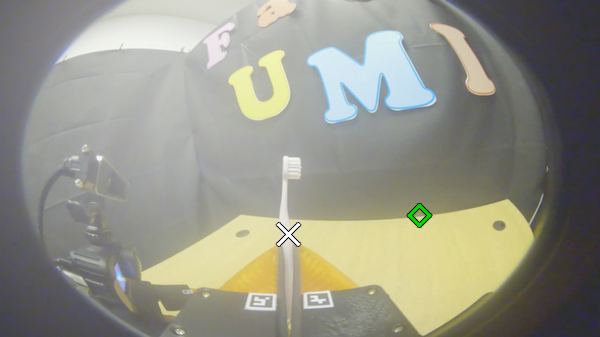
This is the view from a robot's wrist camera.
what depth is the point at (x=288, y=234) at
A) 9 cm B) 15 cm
B

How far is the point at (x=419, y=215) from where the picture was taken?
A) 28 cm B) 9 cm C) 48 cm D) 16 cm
C

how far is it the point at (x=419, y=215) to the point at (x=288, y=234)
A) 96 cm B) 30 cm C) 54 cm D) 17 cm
C

